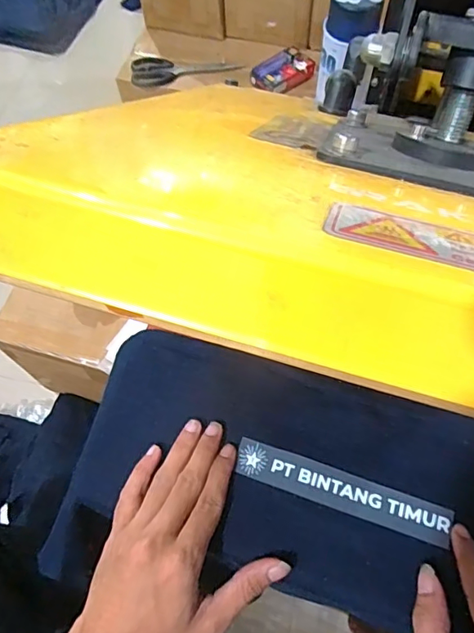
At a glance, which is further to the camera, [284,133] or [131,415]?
[131,415]

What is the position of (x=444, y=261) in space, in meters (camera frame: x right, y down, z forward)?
(0.063, -0.017, 0.151)

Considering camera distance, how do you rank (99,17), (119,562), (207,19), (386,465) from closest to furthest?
(119,562) < (386,465) < (207,19) < (99,17)

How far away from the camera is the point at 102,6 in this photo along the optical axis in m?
1.76

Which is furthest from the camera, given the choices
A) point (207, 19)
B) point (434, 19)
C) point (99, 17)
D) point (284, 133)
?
point (99, 17)

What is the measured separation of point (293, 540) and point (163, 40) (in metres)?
0.86

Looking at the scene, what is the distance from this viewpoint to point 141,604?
31.9 centimetres

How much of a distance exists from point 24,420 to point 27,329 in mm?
506

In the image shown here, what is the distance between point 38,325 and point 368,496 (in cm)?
54.1

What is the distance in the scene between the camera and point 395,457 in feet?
1.25

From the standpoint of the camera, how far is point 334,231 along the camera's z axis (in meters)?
0.16

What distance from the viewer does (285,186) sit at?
19.4 centimetres

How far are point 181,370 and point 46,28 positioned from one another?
1.65 meters

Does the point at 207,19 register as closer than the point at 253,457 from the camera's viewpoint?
No

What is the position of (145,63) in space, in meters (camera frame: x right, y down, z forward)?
(-0.154, -0.428, 0.842)

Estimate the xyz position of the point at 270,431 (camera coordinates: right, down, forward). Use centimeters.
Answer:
(2.7, 9.1, 39.5)

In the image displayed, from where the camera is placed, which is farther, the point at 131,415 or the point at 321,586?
the point at 131,415

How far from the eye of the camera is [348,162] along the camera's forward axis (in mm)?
249

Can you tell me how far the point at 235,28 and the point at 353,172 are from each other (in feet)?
2.45

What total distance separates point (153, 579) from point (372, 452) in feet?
0.60

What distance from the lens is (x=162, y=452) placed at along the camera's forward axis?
1.261 feet

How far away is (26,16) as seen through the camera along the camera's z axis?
65.20 inches

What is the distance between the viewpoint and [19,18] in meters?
1.66
